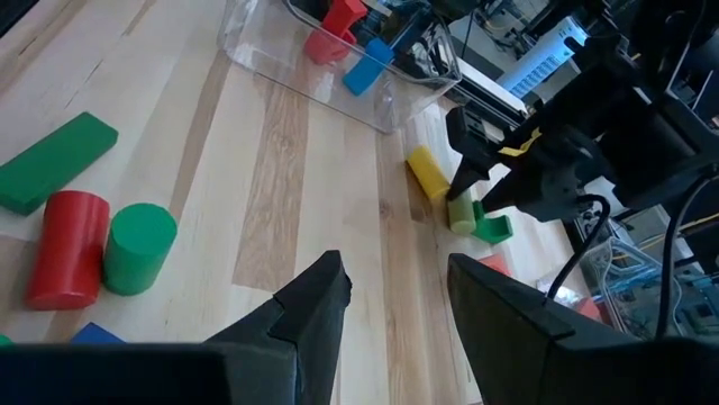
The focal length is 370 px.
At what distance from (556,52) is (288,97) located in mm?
1822

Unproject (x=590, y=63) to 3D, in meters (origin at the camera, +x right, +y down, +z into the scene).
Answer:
(0.198, -0.124, 0.322)

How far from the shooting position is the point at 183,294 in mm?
234

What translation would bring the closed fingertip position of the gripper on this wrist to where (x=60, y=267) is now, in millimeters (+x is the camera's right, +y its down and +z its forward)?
(-165, 14, 73)

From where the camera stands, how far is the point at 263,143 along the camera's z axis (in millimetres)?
337

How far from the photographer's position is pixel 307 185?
34.2 centimetres

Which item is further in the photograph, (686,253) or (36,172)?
(686,253)

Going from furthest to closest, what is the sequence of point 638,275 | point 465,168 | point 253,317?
point 638,275 > point 465,168 > point 253,317

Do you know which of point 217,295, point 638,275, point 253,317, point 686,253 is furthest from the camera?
point 686,253

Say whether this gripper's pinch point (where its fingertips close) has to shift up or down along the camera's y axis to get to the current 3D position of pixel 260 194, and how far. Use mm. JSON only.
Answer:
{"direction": "up", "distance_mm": 26}

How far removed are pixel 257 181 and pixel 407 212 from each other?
170 millimetres

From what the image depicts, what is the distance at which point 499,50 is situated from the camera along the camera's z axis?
3868 mm

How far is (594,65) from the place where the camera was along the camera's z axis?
1.039 ft

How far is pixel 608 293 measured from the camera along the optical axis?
552 mm

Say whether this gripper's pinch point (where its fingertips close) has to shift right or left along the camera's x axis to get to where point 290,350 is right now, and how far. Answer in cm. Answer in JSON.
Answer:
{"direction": "left", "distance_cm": 2.2}

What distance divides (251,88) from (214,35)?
70 mm

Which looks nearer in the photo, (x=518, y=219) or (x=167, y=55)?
(x=167, y=55)

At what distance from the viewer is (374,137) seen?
445 mm

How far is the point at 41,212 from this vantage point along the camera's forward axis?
0.695 ft

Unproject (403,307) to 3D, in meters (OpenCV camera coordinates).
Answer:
(0.034, 0.095, 0.335)

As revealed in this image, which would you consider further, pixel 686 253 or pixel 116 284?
pixel 686 253

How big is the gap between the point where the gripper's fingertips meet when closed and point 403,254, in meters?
0.264

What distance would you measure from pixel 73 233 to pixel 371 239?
229 millimetres

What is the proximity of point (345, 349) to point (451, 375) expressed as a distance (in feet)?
0.364

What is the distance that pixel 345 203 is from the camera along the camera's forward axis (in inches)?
14.16

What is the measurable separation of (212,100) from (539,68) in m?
1.913

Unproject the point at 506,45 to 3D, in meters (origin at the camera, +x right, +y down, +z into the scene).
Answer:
(1.526, -1.725, 3.989)
